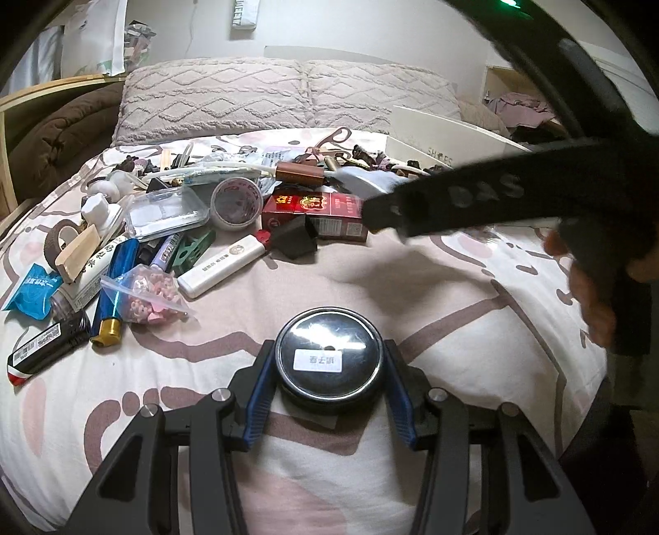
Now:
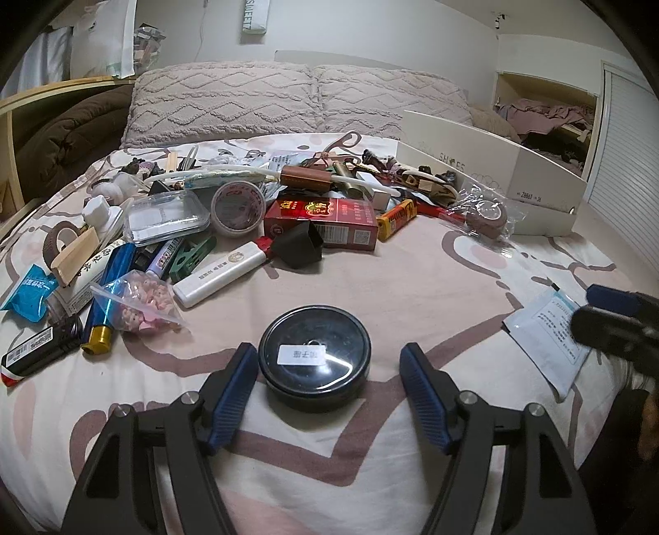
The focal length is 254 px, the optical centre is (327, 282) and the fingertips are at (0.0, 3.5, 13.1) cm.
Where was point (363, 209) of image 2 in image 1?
[354, 203]
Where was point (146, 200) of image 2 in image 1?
[145, 197]
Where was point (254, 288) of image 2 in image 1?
[255, 278]
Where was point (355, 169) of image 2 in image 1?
[346, 164]
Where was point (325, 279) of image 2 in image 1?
[322, 269]
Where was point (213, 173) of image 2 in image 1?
[212, 170]
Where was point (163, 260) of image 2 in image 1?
[166, 254]
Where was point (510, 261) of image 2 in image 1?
[496, 251]
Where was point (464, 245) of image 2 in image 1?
[452, 236]
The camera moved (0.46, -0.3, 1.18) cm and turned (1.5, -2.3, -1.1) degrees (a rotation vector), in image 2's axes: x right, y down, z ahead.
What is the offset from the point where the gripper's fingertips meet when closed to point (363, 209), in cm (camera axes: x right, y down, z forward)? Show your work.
Same point in image 1: (354, 203)
Lens distortion: small
Without the rotation = (354, 203) rotated by (-1.5, 2.3, 1.1) degrees = (366, 210)
Shift in x = 366 - 363 = 3 px, too small to triangulate
Depth by eye: about 20.4 cm
Right of the camera: about 3.0 cm
Down from the camera: about -6.1 cm
From the fingertips = (right, down, depth) - fingertips = (3.0, -6.1, 20.4) - (0.0, 3.5, 13.1) = (3.0, -9.6, 7.3) cm
Between the fingers? no
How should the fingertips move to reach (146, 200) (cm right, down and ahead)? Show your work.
Same point in image 1: (145, 197)
Lens distortion: large, but it has little effect on this depth
Without the rotation = (145, 197) rotated by (-1.5, 2.3, 1.1) degrees = (163, 203)
Shift in x = 163 - 146 = 17 px
Pixels from centre = 163 - 327 = -164 px
Depth = (focal length * move right - pixels from centre * move ahead) / shift = (254 * 0.46 - (-164) * 1.18) / 17 = (116.84 - (-193.52)) / 17 = 310.36 / 17 = 18.3 cm
Right of the camera: about -16.8 cm
Down from the camera: about -7.7 cm
From the fingertips = (right, down, depth) - fingertips = (-16.8, -7.7, 18.3) - (0.0, 3.5, 13.1) = (-16.8, -11.2, 5.2) cm
Between the fingers? no
